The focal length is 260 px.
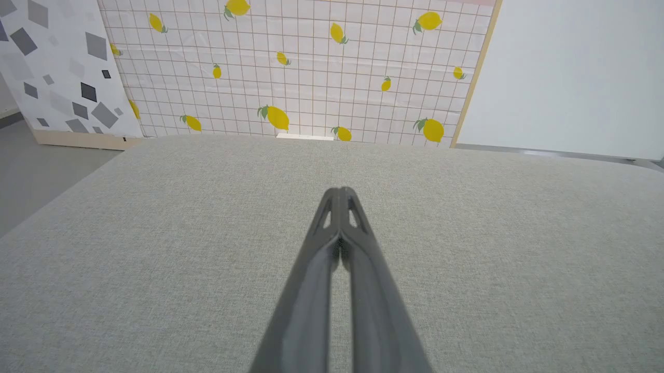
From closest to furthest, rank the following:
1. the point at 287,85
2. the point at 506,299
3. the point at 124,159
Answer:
1. the point at 506,299
2. the point at 124,159
3. the point at 287,85

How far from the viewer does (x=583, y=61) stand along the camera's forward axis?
95.2cm

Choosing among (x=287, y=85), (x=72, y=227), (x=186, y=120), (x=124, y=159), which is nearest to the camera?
(x=72, y=227)

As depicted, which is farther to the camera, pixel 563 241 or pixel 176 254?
pixel 563 241

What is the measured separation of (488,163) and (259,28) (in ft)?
2.548

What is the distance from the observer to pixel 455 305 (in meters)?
0.217

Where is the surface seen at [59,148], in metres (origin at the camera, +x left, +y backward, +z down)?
(1.227, -1.106, -0.134)

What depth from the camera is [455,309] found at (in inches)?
8.46

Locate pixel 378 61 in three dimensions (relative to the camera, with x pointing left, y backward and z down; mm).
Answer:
(-161, -851, -389)

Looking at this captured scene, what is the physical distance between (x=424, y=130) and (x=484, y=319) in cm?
85.6

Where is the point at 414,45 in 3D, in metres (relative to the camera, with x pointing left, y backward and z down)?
(-0.272, -0.817, -0.429)

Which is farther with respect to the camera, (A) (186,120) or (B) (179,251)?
(A) (186,120)

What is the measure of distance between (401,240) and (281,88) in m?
0.793

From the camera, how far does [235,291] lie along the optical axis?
0.223 meters

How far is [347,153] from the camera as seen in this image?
0.438 meters

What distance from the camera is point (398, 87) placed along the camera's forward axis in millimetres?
893

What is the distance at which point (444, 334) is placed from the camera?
0.199 metres

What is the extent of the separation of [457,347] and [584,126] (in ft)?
4.670

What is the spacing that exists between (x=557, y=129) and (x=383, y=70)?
2.914ft

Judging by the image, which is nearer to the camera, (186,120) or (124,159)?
(124,159)

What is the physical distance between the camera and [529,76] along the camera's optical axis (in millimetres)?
998

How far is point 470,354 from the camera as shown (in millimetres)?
188
